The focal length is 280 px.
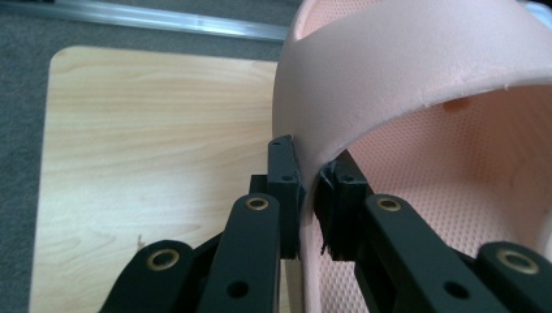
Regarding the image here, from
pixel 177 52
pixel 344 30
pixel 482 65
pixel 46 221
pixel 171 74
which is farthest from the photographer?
pixel 177 52

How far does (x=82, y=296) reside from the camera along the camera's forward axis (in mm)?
219

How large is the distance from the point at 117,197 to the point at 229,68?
19.0 centimetres

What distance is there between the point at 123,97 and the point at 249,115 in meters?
0.132

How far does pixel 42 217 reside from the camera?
22.8 centimetres

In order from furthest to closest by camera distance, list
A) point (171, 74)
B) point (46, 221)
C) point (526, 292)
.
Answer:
1. point (171, 74)
2. point (46, 221)
3. point (526, 292)

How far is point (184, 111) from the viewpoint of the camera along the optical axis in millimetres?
302

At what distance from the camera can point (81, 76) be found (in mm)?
277

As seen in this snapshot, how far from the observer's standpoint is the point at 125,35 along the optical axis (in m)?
1.024

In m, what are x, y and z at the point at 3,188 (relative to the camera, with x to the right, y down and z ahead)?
(-0.746, 0.087, 0.767)

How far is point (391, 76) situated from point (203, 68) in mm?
286

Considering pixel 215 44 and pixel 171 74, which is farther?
pixel 215 44

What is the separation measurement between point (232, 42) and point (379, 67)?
1205mm

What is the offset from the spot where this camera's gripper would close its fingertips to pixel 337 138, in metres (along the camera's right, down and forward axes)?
(0.008, -0.007, -0.027)

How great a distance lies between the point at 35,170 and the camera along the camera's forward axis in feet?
2.641

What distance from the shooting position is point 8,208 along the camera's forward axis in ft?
2.483

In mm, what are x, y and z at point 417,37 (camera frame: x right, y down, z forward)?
(42, -36, 84)

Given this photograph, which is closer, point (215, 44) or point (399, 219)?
point (399, 219)

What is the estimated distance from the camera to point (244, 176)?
0.300 meters

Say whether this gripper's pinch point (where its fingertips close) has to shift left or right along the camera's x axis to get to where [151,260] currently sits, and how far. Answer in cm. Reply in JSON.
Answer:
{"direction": "left", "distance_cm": 3.6}

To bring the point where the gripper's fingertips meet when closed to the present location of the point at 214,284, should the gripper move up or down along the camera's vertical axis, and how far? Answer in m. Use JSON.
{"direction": "down", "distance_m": 0.021}

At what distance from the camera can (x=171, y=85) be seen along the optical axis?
1.010 ft

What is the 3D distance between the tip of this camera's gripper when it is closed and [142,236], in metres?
0.198

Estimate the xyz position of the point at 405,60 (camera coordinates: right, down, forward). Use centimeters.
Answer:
(3.7, -2.8, 8.1)

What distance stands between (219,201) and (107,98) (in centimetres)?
15.1

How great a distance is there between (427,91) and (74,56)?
12.96 inches

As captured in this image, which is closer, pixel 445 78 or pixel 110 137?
pixel 445 78
